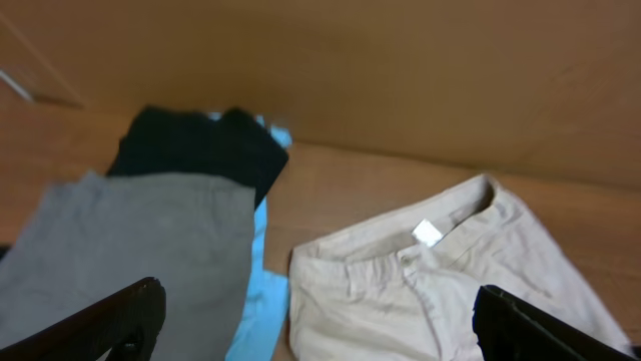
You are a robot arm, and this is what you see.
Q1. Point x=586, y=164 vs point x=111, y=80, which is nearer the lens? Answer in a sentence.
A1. From the camera's viewpoint, the closer of point x=586, y=164 and point x=111, y=80 is point x=111, y=80.

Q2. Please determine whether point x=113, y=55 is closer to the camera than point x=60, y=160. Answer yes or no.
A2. yes

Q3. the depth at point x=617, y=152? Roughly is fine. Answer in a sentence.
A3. From where the picture was taken, point x=617, y=152 is about 562 mm away.

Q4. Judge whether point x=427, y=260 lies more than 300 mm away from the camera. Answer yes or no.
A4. yes

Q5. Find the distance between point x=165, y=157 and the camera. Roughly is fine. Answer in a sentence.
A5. Seen from the camera, point x=165, y=157 lies at a depth of 525 mm.

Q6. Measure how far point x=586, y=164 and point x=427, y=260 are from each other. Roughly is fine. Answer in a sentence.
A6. Point x=427, y=260 lies at a distance from point x=586, y=164 of about 361 mm.

